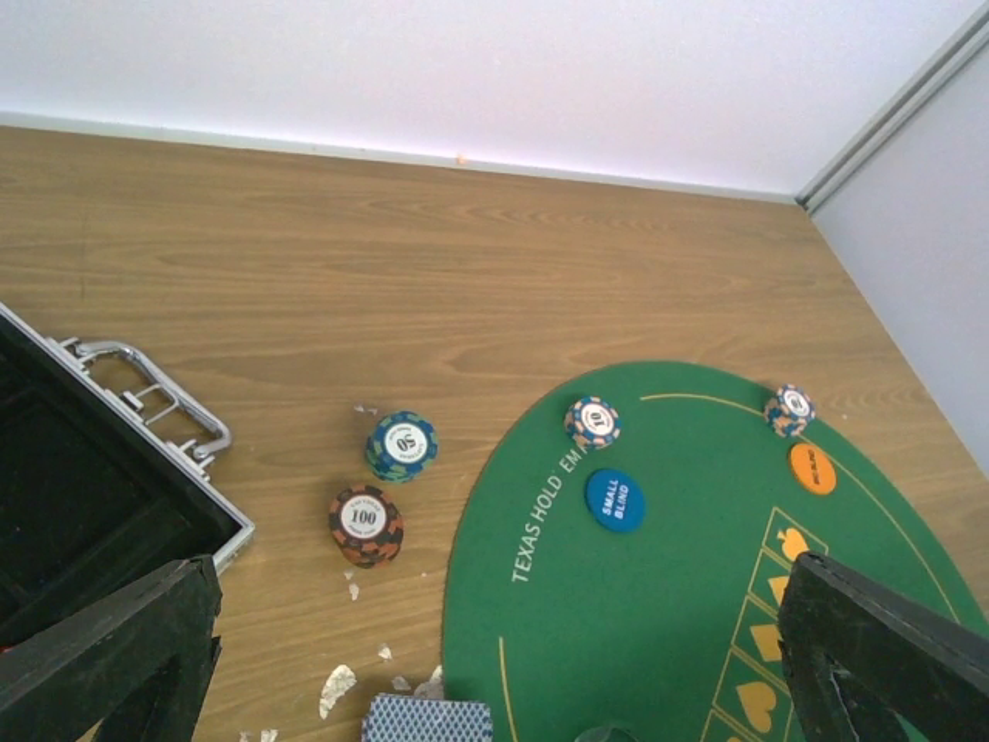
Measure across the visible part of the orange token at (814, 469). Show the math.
Real size ≈ 5.2 cm
Endpoints: (791, 446), (833, 489)
Size in pixels = √((833 − 791)² + (489 − 446)²) = 60 px
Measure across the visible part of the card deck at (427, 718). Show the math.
Real size ≈ 6.6 cm
Endpoints: (365, 718), (490, 718)
Size in pixels = 490 − 365 = 125 px
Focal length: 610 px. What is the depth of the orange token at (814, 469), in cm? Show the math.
Depth = focal length × real size ÷ size in pixels = 610 × 5.2 ÷ 60 = 52.9 cm
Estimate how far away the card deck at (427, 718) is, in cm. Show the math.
Depth = focal length × real size ÷ size in pixels = 610 × 6.6 ÷ 125 = 32.2 cm
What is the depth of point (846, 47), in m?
0.646
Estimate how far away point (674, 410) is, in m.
0.524
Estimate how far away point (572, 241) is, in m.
0.599
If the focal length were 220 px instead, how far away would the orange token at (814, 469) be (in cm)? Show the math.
Depth = focal length × real size ÷ size in pixels = 220 × 5.2 ÷ 60 = 19.1 cm
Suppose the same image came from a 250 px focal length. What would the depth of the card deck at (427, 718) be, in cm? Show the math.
Depth = focal length × real size ÷ size in pixels = 250 × 6.6 ÷ 125 = 13.2 cm
